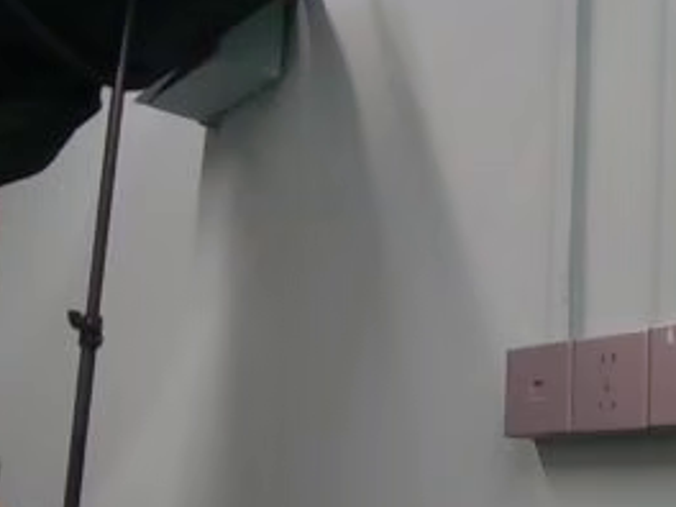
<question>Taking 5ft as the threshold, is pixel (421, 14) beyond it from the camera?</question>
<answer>no</answer>
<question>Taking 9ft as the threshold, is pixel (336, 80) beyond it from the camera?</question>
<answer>no</answer>
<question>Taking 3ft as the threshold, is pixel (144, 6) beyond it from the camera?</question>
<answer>yes</answer>
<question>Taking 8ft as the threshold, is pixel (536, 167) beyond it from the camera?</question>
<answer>no</answer>
